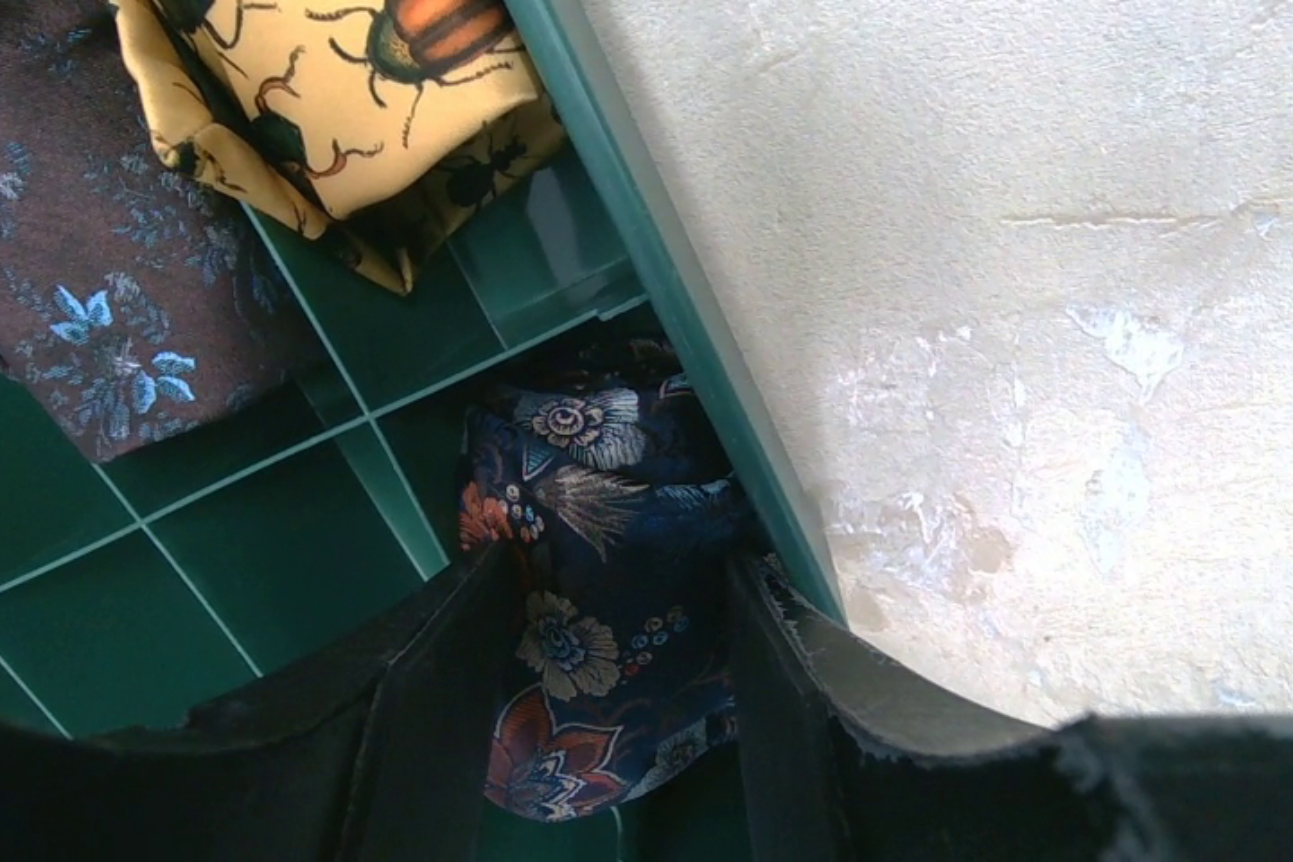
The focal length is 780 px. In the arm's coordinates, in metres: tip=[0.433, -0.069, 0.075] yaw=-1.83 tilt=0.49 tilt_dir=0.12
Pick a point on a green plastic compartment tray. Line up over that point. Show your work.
Green plastic compartment tray: at (105, 588)
Going straight down, the gripper lands at: (618, 562)
Error right in the image: about -0.144 m
Error up in the image: about -0.036 m
Image right, in the arm's axes = (cos(yaw), sin(yaw)) = (cos(-1.83), sin(-1.83)) = (-0.256, -0.967)
Image up, in the arm's axes = (-sin(yaw), cos(yaw)) = (0.967, -0.256)
Move = error right * image right + error up * image up = -0.144 * (-0.256, -0.967) + (-0.036) * (0.967, -0.256) = (0.002, 0.148) m
Goal = tip + move = (0.433, -0.069) + (0.002, 0.148) = (0.435, 0.079) m
Length of the move = sqrt(0.002^2 + 0.148^2) = 0.148 m
Already lined up (within 0.02 m)? 0.148 >= 0.02, so no
